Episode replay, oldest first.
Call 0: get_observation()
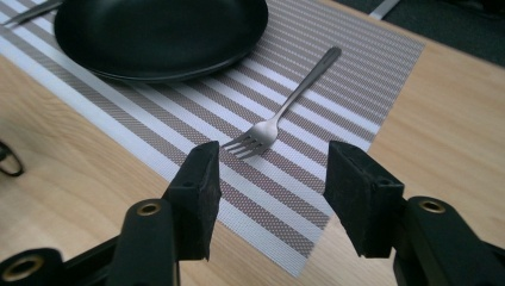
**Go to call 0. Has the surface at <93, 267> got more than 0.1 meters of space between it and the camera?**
no

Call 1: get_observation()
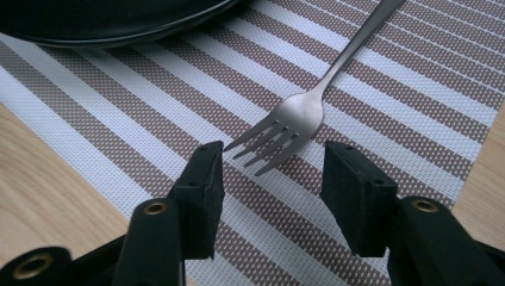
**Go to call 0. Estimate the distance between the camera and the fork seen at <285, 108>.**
0.230 meters

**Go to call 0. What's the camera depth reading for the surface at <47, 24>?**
0.286 meters

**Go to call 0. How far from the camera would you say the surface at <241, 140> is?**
0.216 meters

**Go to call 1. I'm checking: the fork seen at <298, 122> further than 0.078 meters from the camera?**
yes

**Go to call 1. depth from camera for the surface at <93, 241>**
0.114 meters

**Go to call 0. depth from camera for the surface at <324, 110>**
0.239 meters

